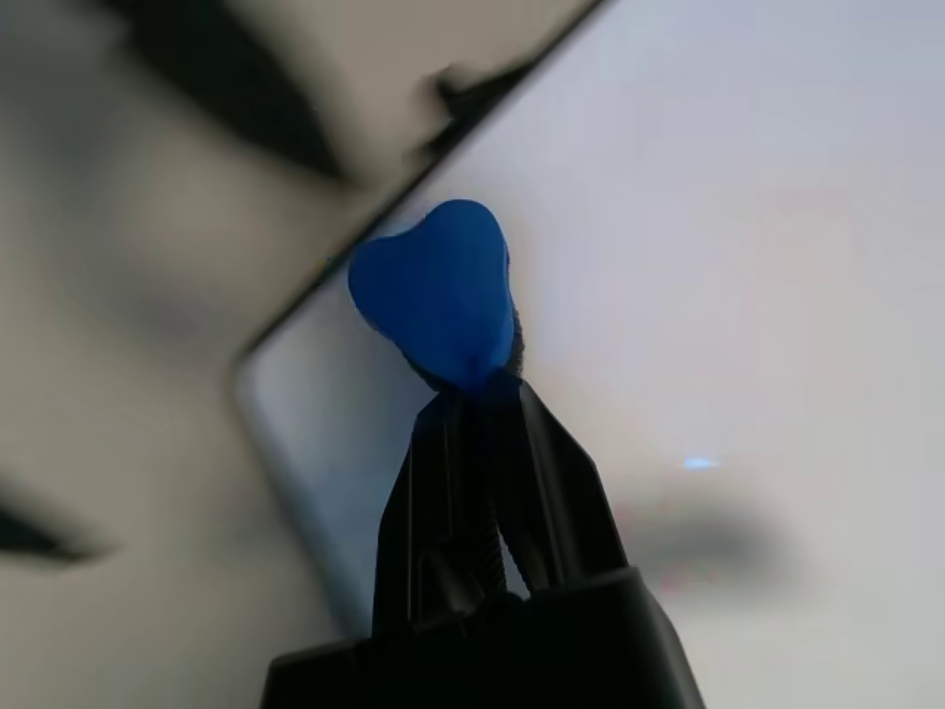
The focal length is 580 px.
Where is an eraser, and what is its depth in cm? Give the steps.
Pixel: (436, 296)
Endpoints: (383, 335), (508, 271)
Size in the image = sqrt((508 - 383)^2 + (335 - 271)^2) = 140 px
Actual size: about 3.1 cm
Depth = focal length * actual size / size in the image = 580 * 3.1 / 140 = 12.8 cm
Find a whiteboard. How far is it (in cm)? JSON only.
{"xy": [739, 296], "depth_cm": 15.4}
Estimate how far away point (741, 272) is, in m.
0.154
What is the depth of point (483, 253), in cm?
12.7
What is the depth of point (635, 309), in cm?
16.1
